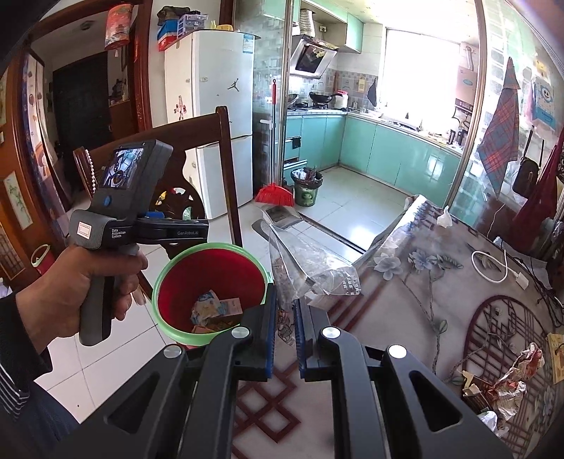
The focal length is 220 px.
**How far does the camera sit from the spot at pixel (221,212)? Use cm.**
173.2 cm.

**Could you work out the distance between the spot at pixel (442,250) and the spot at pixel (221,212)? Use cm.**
161.5 cm.

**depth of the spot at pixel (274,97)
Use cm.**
118.8 cm.

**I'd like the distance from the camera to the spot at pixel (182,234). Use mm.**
205 mm.

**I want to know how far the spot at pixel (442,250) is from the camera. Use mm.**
391 mm.

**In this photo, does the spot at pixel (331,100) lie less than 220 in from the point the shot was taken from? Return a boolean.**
True

